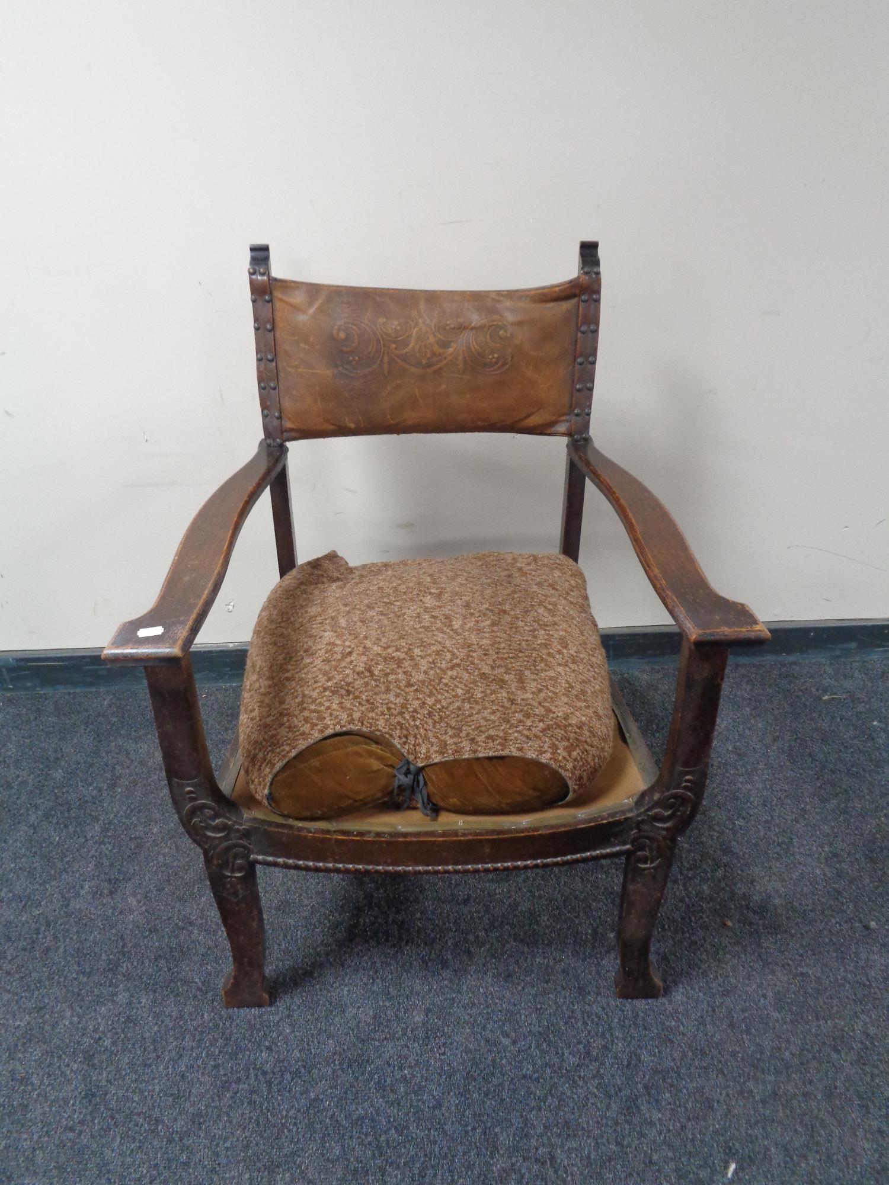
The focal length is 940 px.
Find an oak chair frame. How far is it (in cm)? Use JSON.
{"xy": [429, 846], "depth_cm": 101.6}
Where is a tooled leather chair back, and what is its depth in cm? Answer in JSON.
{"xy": [424, 356], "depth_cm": 126.7}
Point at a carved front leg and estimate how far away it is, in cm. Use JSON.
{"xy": [668, 815], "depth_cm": 103.5}
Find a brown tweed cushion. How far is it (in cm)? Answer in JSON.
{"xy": [429, 665], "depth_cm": 106.3}
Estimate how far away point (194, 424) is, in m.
1.57
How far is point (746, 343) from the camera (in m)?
1.56
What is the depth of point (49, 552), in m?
1.69
